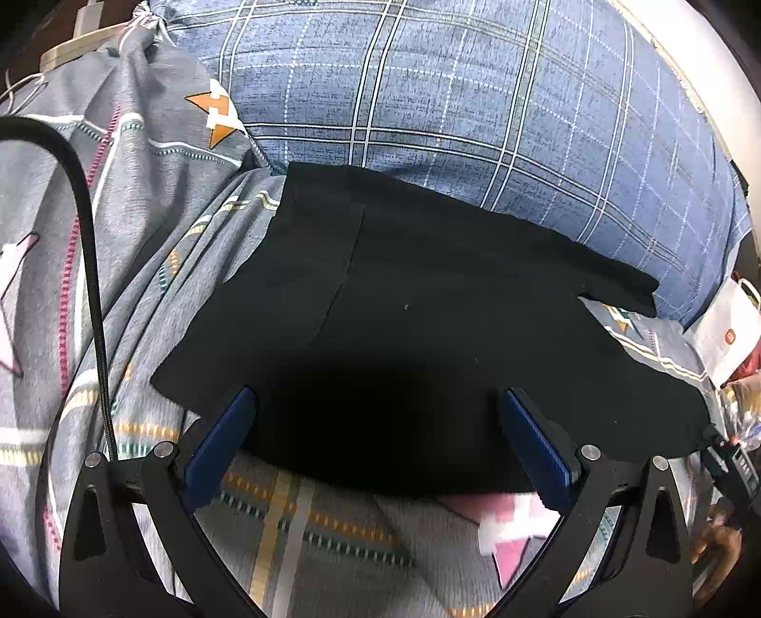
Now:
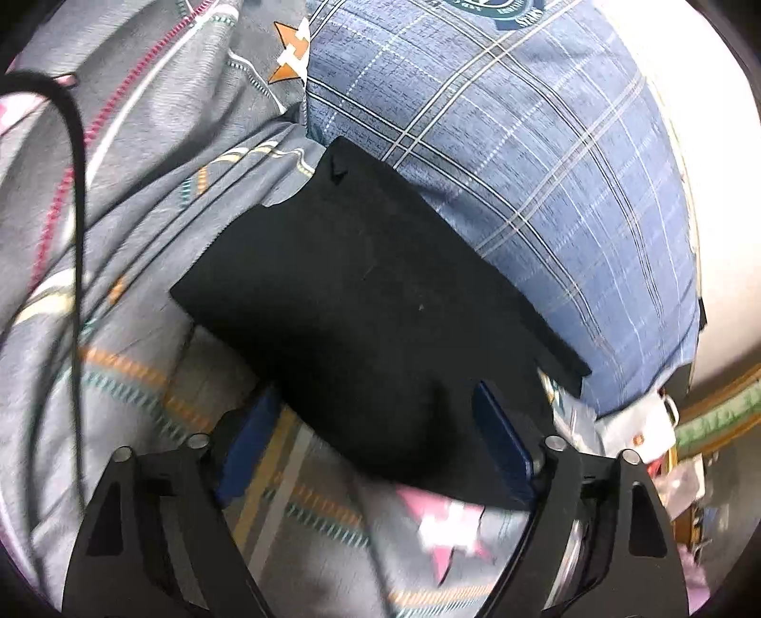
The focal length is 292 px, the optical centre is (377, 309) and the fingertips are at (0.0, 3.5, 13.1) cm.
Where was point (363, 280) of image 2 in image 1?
[335, 300]
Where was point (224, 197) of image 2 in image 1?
[199, 266]
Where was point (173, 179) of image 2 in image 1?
[149, 270]
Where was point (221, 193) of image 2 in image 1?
[194, 263]
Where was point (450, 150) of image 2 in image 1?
[404, 122]
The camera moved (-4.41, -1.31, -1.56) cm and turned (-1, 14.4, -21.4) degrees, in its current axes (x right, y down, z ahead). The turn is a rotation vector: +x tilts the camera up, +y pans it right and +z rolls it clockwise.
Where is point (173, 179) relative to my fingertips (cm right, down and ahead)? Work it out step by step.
Match in image 1: (149, 270)
Lens distortion: too large to triangulate
Depth by eye ≈ 11.7 cm
Right of the camera ≈ -10.9 cm
Down from the camera ≈ -7.0 cm
From the fingertips = (right, down, depth) - fingertips = (-10.9, -7.0, 11.7) - (0.0, 3.5, 13.1) = (-10.9, -10.5, -1.4) cm
Between the fingers? no
